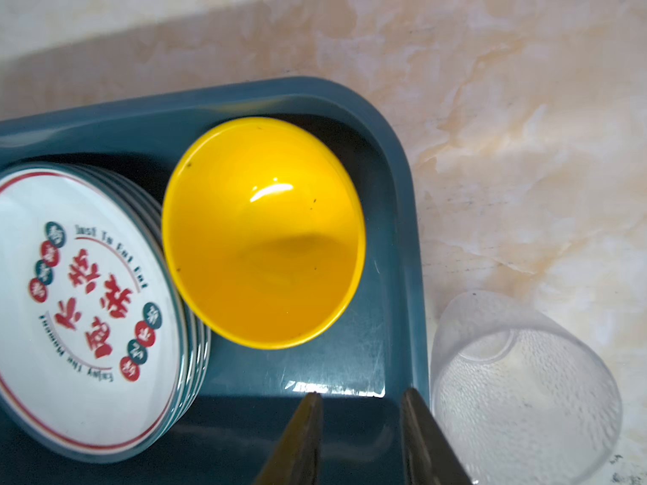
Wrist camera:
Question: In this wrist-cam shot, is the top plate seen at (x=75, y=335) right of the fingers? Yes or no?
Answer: no

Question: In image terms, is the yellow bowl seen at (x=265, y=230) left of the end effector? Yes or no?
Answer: yes

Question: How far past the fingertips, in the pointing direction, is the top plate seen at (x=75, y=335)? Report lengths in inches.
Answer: Roughly 4.2 inches ahead of the tips.

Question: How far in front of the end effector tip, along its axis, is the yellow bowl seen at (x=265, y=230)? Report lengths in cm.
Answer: The yellow bowl seen at (x=265, y=230): 11.6 centimetres.

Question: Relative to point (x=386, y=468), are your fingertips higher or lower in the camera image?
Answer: The fingertips are higher in the camera image.

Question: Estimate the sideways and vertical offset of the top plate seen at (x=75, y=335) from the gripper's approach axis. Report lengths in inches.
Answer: The gripper should go 8.5 inches left and 2.8 inches down.

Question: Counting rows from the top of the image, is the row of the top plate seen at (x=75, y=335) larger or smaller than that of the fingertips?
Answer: The row number is smaller for the top plate seen at (x=75, y=335).

